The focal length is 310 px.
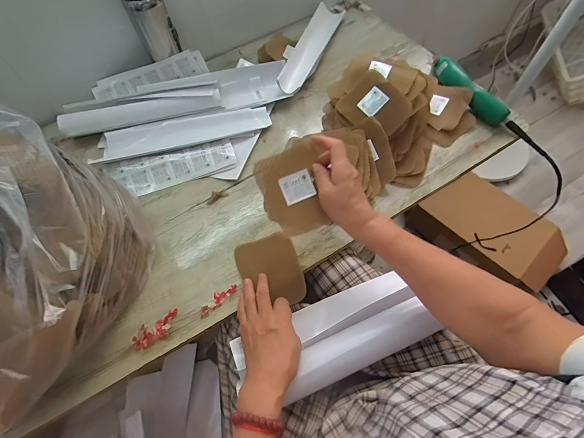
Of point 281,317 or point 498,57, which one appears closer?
point 281,317

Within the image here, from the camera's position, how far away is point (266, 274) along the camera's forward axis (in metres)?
0.503

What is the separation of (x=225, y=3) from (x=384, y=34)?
409mm

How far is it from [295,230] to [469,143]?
42.5 centimetres

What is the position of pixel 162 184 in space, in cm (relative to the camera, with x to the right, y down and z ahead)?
(-25.2, -6.7, 60.4)

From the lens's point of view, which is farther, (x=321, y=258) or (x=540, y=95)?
(x=540, y=95)

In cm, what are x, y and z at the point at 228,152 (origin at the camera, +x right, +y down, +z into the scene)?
(-12.4, -12.9, 60.6)

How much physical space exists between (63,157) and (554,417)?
1.883 feet

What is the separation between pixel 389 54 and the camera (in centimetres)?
77.1

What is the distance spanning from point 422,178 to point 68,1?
0.795 m

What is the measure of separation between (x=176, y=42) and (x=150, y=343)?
0.614 m

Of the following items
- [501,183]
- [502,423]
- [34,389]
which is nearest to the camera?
[502,423]

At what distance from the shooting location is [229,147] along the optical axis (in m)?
0.611

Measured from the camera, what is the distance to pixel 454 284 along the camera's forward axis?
35.7cm

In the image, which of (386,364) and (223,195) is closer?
(386,364)

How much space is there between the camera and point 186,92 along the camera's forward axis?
67.0 centimetres

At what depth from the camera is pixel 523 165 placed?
118.5 cm

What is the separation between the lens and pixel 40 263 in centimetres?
31.8

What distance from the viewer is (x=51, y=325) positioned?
0.299 metres

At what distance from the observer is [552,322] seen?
304 mm

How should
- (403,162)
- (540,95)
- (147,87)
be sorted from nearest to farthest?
1. (403,162)
2. (147,87)
3. (540,95)

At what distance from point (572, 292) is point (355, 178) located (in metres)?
0.924

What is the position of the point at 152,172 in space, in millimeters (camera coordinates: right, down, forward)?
(-273, -90, 607)
